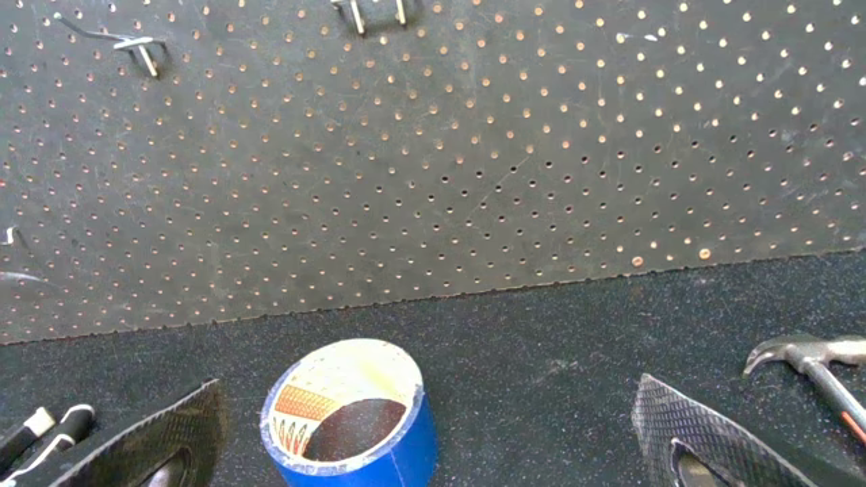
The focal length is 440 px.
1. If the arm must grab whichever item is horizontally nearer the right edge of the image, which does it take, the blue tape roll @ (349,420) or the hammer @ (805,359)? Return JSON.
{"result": "the hammer"}
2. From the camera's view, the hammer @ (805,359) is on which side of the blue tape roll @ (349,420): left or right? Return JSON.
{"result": "right"}
